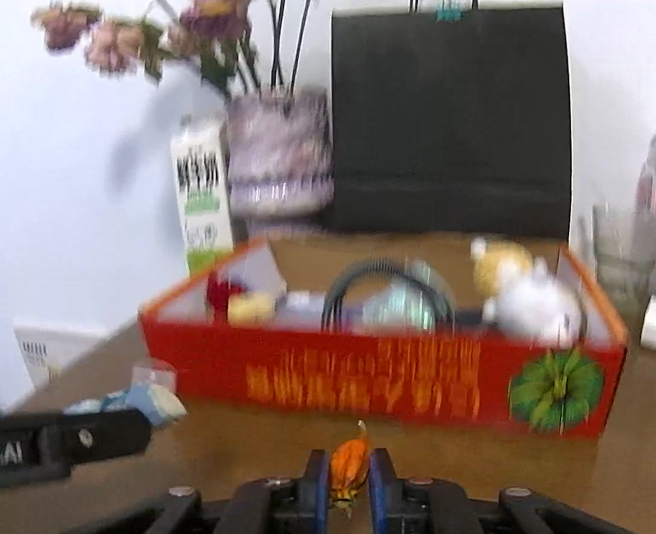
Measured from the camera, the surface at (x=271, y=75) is 48 cm away.
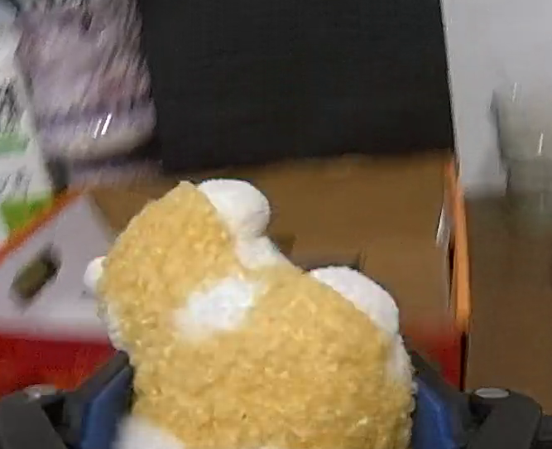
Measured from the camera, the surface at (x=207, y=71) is 51 cm away.
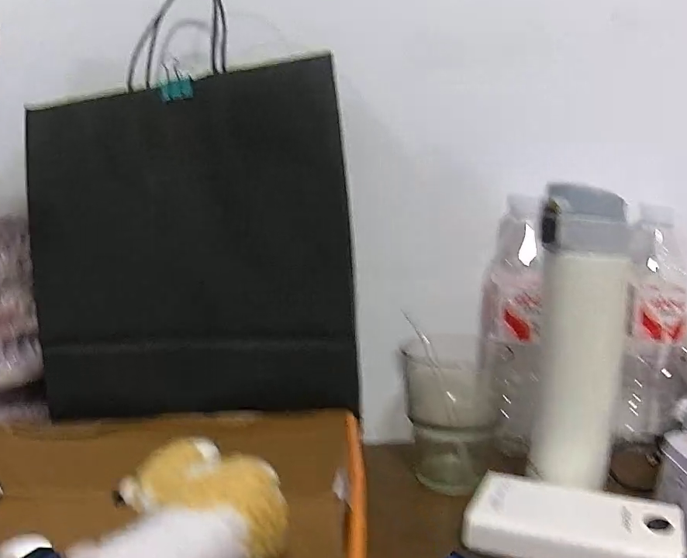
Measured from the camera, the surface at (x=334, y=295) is 40 cm away.
